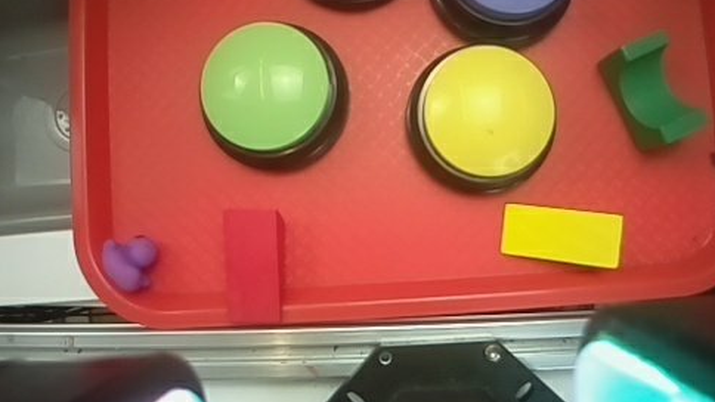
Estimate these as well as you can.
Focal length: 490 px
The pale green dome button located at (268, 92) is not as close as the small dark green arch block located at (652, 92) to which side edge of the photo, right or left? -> right
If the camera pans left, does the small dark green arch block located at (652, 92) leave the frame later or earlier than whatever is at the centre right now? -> earlier
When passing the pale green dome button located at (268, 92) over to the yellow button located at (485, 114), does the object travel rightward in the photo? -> yes
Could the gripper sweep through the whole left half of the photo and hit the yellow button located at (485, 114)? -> no
